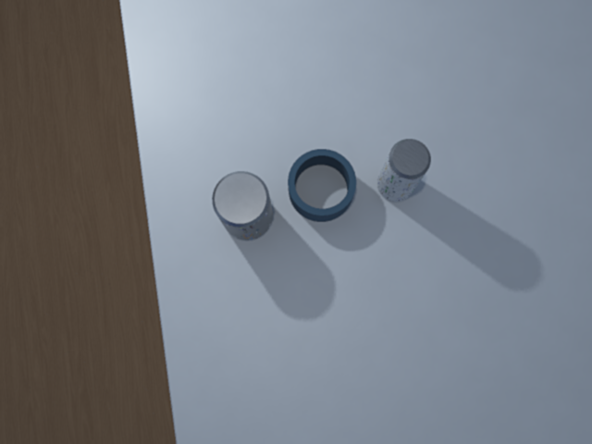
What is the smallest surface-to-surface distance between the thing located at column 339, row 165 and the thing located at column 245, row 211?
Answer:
2.8 centimetres
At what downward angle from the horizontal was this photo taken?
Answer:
79 deg
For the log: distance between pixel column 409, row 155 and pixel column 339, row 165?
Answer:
13.3 centimetres
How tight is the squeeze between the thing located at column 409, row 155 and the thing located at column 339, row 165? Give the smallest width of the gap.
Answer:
3.4 centimetres
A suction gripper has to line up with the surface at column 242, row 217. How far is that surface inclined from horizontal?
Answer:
1 deg
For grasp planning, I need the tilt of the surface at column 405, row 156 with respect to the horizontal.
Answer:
0 deg
